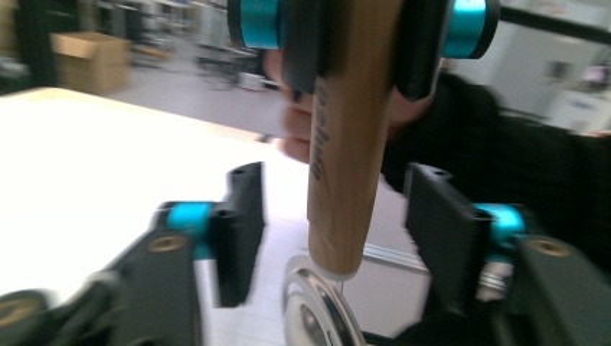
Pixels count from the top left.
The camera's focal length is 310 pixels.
How far off is the handle at (x=346, y=179) from whoever took this picture?
=> 10.9cm.
How far back from the lens is pixel (x=304, y=100)?
=> 15.9cm.
how far apart pixel (x=453, y=214) and the handle at (x=346, y=179)
=> 3.9cm.
